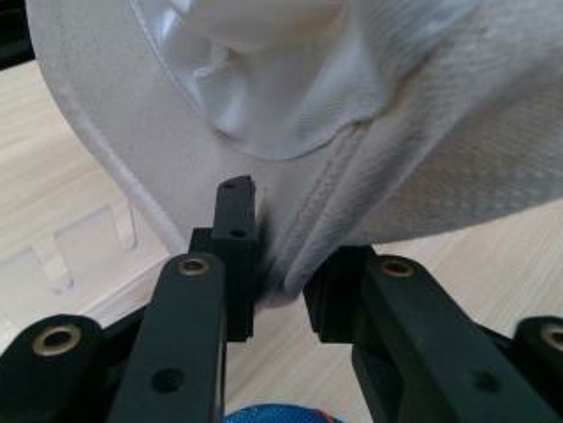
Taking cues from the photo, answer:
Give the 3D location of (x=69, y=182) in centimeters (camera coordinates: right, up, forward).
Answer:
(-15.8, 2.2, 27.1)

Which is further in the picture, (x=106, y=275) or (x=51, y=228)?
(x=51, y=228)

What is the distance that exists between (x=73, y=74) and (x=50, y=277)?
0.139m

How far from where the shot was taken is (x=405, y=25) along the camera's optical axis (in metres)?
0.057

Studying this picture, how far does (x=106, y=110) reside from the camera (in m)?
0.145

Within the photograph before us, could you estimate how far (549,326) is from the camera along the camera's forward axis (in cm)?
6.6

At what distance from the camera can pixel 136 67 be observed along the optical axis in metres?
0.148

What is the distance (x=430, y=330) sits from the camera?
62 millimetres

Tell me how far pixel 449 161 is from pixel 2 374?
76 millimetres

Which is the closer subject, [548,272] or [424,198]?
[424,198]

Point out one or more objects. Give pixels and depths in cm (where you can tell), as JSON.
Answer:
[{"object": "cream cap", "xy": [405, 166], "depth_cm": 6.6}, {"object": "blue cap", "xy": [277, 415]}, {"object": "clear stand", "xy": [53, 265]}]

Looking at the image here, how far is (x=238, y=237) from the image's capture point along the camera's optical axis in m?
0.086

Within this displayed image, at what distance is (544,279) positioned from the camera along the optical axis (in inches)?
10.32

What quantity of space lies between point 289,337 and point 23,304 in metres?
0.138

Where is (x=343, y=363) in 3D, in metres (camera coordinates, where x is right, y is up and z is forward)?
(0.033, -0.083, 0.211)

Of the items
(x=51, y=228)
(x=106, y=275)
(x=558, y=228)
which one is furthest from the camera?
(x=558, y=228)

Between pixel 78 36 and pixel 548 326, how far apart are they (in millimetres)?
166

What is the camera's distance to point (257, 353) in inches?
8.19
